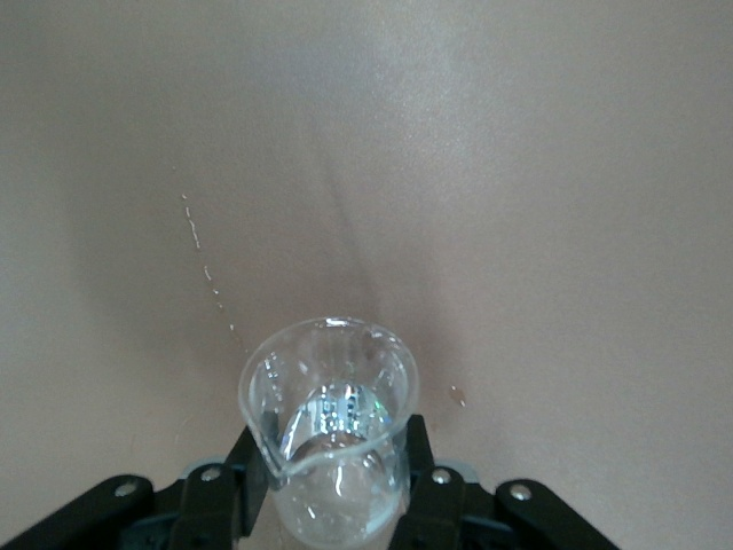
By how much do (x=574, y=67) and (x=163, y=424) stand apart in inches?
8.47

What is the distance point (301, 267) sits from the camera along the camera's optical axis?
17.6 cm

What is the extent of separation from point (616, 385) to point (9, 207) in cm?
25.8

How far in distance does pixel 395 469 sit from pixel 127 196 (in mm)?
152

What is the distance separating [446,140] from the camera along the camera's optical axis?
173 mm

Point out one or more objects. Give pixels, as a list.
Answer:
- glass beaker (328, 423)

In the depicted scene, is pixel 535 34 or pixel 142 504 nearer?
pixel 142 504

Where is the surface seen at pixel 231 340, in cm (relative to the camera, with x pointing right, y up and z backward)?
(-5.5, -2.6, -17.7)

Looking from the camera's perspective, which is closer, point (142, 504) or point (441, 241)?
point (142, 504)

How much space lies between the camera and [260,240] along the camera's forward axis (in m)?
0.18

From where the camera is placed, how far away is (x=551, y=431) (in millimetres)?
163

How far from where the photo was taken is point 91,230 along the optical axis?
7.31 inches

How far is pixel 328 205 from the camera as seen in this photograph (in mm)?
176

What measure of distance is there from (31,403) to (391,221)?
16.8 centimetres

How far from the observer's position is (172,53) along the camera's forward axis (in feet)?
0.61

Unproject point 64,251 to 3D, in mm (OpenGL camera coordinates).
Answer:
(-129, 11, -186)

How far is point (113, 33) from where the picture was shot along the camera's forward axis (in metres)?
0.19
